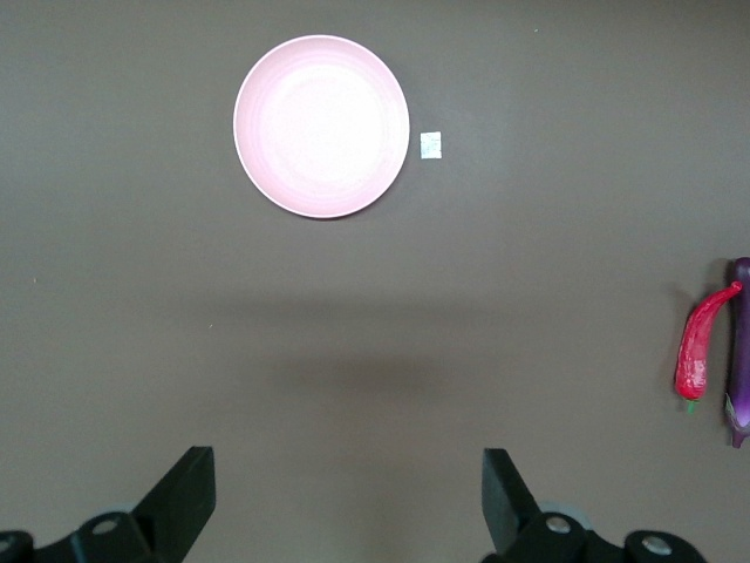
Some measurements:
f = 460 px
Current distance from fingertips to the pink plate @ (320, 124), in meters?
That's about 0.443 m.
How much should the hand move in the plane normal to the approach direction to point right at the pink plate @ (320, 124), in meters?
Move 0.058 m to the left and 0.217 m up.
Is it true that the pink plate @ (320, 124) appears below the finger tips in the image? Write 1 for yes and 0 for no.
0.
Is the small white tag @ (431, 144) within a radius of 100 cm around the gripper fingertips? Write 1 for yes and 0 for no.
1
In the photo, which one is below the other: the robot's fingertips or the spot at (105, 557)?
The spot at (105, 557) appears below the robot's fingertips in the photo.
